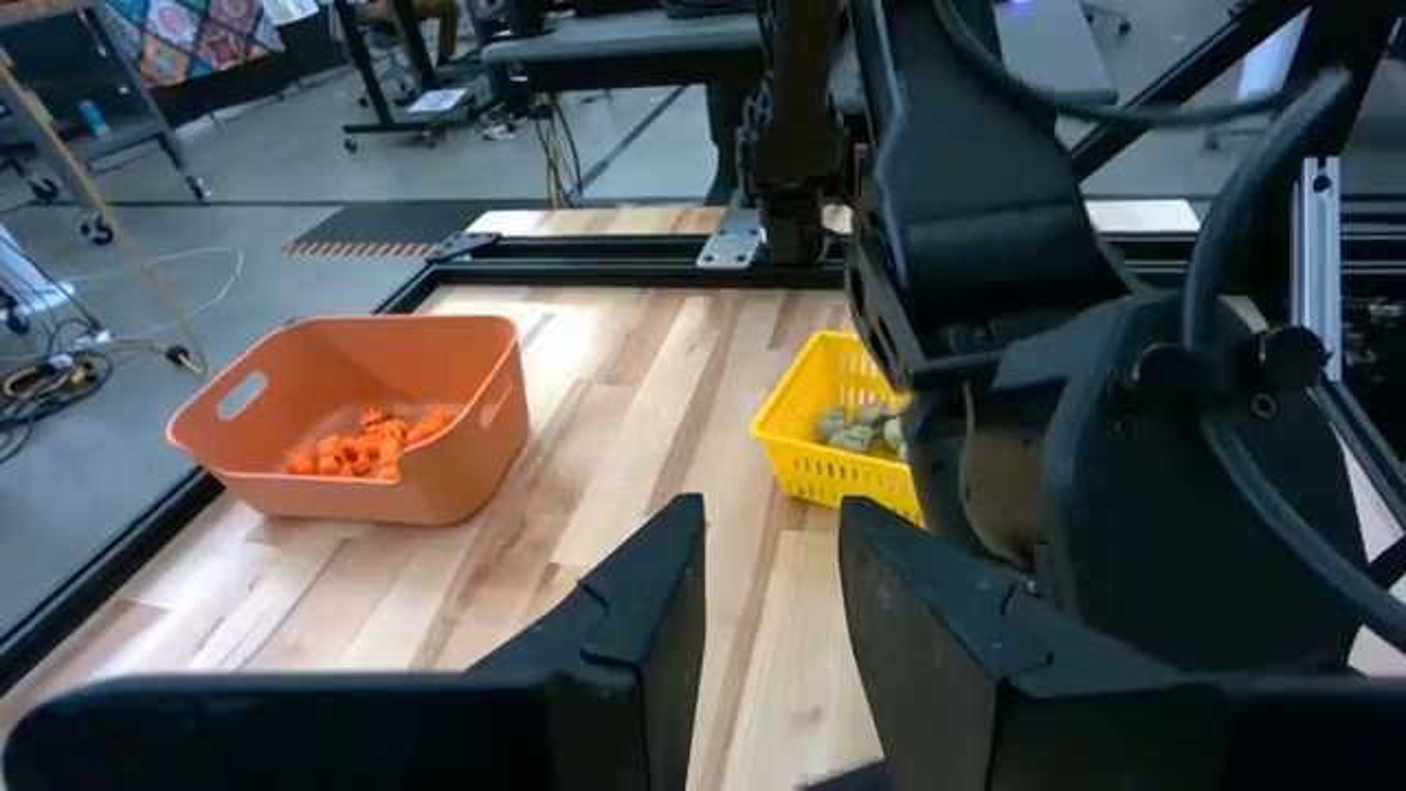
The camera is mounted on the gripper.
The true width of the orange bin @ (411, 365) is 0.217 meters.
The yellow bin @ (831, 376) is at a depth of 0.477 meters.
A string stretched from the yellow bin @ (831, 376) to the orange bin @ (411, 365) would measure 0.309 meters.
